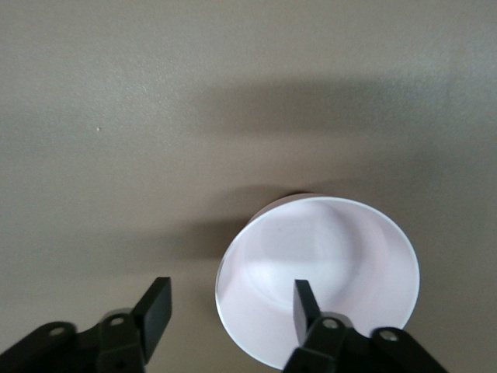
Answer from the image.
Which direction and how far sideways to align the fingertips with the bowl at (318, 265) (cm)?

Looks like 5.8 centimeters to the right.

What's the approach-axis offset to the bowl at (318, 265) from the fingertips (cm)?

The bowl at (318, 265) is 4.7 centimeters ahead.

In the gripper's frame, what's the up/down move from the current aim to the bowl at (318, 265) (cm)?

A correction of 0.5 centimeters up.

